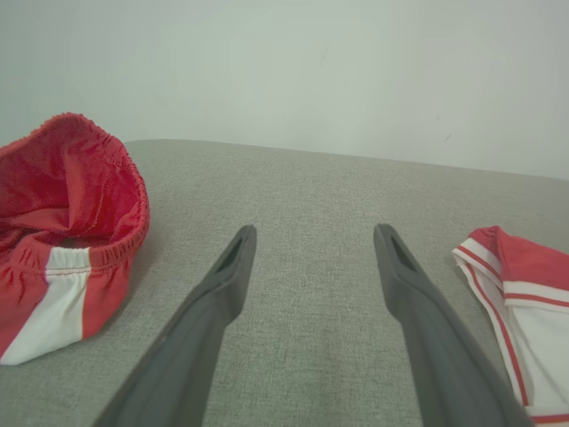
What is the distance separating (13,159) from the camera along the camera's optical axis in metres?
0.192

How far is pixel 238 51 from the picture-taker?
0.538 m

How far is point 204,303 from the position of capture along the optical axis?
7.7cm

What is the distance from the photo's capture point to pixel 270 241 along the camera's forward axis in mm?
251

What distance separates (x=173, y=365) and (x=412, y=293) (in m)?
0.062

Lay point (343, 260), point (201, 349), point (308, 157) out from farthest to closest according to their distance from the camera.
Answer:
point (308, 157)
point (343, 260)
point (201, 349)

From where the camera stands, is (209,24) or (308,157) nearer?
(308,157)

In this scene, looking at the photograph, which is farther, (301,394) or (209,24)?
(209,24)

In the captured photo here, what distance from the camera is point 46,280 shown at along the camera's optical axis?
0.553 ft

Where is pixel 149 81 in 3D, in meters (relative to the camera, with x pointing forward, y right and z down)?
(0.585, -0.260, -0.254)

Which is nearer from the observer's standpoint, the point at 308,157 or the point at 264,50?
the point at 308,157

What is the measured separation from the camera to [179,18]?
522 mm

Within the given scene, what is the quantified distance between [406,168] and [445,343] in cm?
37.2

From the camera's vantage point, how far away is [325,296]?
206 millimetres

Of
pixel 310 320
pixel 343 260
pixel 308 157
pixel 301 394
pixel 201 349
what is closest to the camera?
pixel 201 349

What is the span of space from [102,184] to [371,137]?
501 millimetres

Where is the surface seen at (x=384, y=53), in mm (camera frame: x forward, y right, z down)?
(507, 177, -285)

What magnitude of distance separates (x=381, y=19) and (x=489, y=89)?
0.243 meters

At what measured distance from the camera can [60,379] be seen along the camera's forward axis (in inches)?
6.58

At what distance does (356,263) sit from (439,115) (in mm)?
467

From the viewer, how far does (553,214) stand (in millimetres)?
303

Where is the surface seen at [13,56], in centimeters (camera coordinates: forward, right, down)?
(58.8, -52.9, -30.8)

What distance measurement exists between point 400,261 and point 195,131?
0.610m
